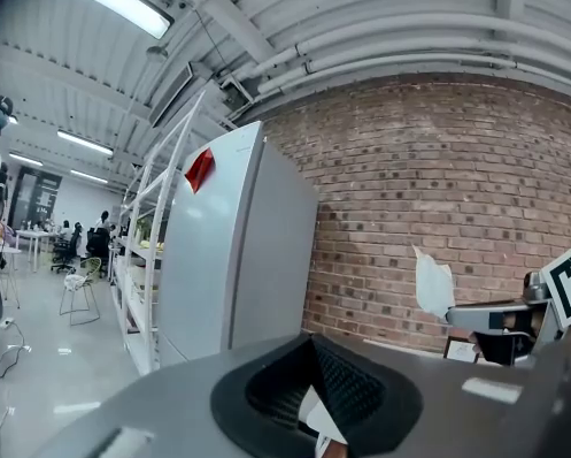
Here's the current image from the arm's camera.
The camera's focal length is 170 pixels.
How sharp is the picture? Somewhat soft, with wide-angle distortion.
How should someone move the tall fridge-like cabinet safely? Keep it upright and have two people move it with a dolly.
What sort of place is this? It looks like a large open workspace with a brick wall, a glossy floor and exposed pipes on the ceiling.
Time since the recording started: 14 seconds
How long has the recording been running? 14 seconds
Is the camera more than 40 cm away from the spot at x=415, y=320? yes
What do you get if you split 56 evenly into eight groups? Each group gets 7.
